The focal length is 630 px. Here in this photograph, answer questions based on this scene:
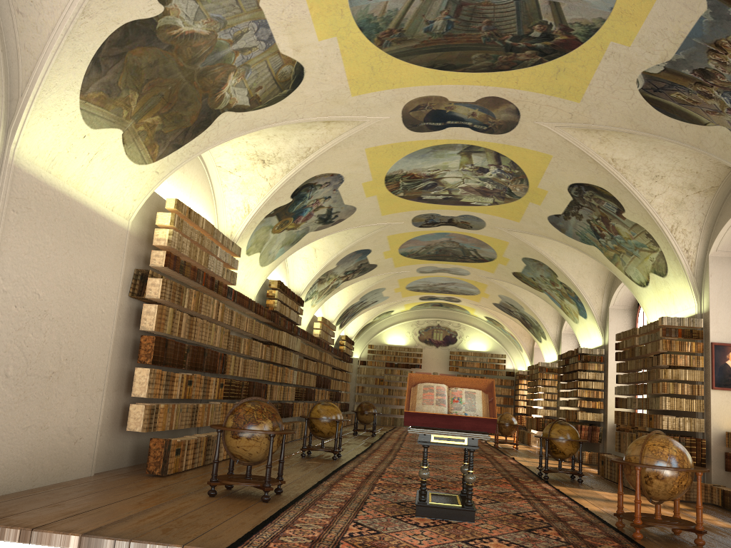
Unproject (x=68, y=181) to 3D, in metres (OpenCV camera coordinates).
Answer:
(-4.18, -1.48, 8.90)

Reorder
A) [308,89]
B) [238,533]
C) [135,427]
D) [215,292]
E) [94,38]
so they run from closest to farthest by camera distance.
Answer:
1. [238,533]
2. [94,38]
3. [135,427]
4. [308,89]
5. [215,292]

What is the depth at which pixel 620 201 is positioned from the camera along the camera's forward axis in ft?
47.4

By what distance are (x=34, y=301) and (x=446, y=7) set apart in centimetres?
724

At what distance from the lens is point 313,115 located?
40.6 feet

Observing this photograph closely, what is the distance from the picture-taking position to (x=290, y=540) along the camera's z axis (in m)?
6.63

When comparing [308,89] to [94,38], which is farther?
[308,89]

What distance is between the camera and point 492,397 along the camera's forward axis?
8818mm

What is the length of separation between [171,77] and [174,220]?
2.74 meters

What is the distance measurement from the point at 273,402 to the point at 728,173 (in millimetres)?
14072

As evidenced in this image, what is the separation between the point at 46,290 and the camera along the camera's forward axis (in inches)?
337

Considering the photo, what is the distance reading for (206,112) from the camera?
1059 centimetres

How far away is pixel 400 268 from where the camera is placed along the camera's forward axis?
1094 inches

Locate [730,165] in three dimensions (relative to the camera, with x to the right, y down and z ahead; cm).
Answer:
(610, -203, 1057)

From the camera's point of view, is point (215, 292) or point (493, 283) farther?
point (493, 283)

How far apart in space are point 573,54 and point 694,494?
8.99 m

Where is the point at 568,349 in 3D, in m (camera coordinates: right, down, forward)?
(9.36, 2.89, 29.18)

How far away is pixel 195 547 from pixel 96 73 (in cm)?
602

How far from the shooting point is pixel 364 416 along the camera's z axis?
26.4 meters

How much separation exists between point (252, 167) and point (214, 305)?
10.7ft

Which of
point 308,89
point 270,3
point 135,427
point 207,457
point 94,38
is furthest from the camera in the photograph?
point 207,457

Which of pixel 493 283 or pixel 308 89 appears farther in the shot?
pixel 493 283

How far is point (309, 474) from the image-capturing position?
1246 centimetres
